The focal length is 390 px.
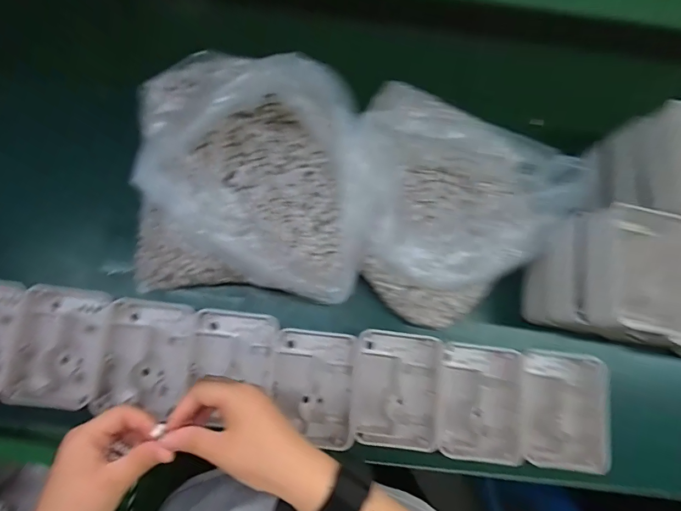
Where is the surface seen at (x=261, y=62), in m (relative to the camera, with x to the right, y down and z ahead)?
(-0.081, -0.195, 0.389)

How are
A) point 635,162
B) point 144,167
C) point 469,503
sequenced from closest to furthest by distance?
point 144,167 → point 635,162 → point 469,503

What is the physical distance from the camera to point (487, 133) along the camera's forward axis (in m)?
0.49

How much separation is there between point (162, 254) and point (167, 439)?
0.21 meters

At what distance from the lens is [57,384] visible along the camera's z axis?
0.42m

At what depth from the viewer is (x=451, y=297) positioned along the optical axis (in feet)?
1.57

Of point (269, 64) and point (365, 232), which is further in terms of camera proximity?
point (365, 232)

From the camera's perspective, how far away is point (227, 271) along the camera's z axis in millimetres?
436

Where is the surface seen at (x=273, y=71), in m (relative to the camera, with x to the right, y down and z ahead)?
(-0.068, -0.185, 0.387)

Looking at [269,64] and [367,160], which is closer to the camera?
[269,64]

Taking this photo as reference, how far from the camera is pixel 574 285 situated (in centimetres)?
46.6

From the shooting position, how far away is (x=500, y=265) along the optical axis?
1.547ft

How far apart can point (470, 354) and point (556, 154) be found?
0.875 feet

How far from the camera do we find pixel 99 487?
0.26 metres

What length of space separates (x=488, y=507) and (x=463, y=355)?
839mm

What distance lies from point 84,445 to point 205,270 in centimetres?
21.0

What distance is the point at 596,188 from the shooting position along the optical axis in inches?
21.51

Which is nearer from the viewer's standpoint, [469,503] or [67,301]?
[67,301]

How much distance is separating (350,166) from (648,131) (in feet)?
1.20

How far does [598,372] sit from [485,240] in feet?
0.71

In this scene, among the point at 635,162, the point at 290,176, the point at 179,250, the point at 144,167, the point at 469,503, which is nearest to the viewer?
the point at 144,167

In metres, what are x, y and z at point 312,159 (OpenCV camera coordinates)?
(-0.036, -0.115, 0.468)

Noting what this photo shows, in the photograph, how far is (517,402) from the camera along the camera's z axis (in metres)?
0.49
